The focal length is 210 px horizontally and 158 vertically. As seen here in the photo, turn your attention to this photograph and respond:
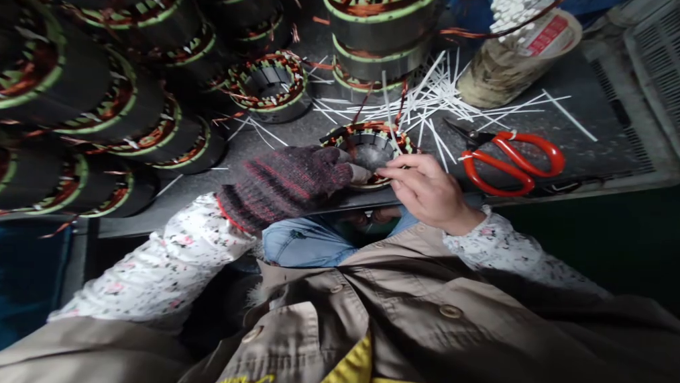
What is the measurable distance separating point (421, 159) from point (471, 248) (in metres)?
0.146

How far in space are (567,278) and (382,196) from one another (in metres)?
0.228

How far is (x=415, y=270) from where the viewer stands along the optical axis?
1.122ft

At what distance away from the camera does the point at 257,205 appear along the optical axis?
17.9 centimetres

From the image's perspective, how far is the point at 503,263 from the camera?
0.231 metres

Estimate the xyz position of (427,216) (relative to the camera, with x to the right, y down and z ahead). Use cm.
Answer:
(9.8, 3.8, 23.5)

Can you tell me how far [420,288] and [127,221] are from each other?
0.453m

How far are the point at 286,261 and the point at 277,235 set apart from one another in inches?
3.02

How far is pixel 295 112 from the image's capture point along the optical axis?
1.081 ft

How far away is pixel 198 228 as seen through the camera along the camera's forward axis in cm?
17.0

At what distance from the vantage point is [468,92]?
31.2 cm

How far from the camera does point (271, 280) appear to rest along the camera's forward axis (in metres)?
0.458

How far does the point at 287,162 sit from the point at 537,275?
302 millimetres

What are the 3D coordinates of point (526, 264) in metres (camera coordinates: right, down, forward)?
(0.202, 0.105, 0.225)

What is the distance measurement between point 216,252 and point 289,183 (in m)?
0.108

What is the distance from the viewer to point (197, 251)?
6.94 inches

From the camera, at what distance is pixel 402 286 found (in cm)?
24.5

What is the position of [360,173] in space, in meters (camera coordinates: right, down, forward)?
(0.019, -0.023, 0.205)
